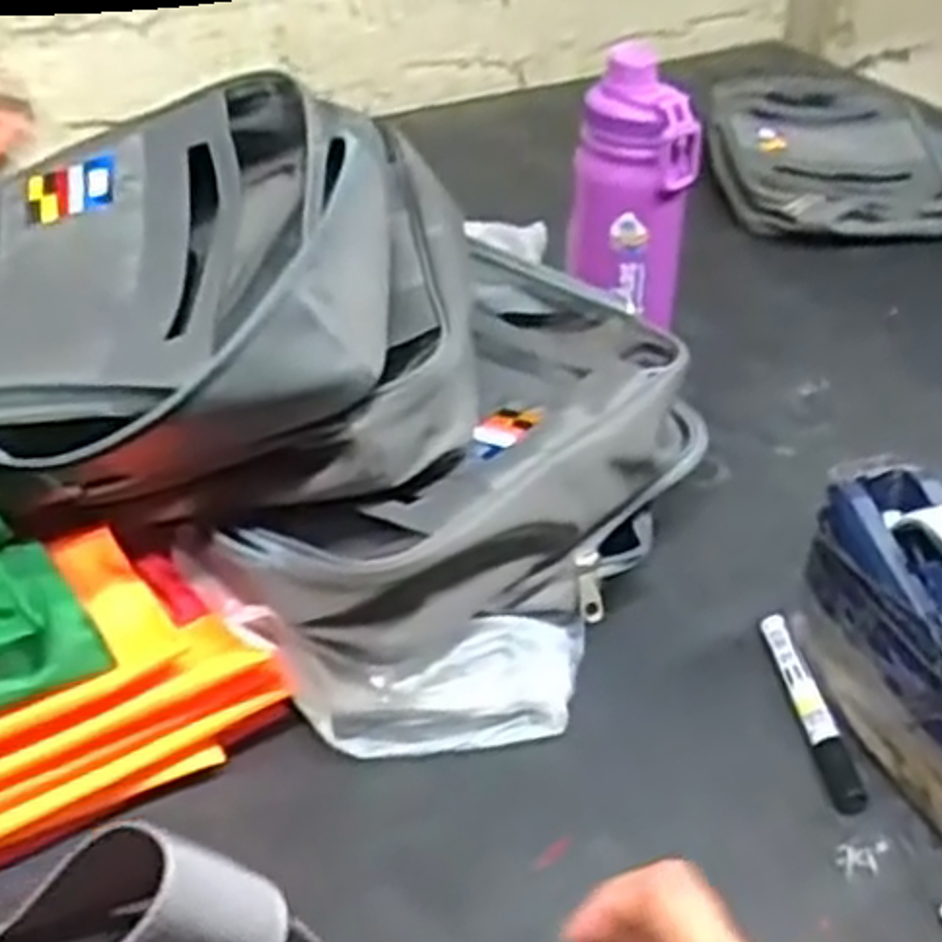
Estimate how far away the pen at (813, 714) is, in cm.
67.0
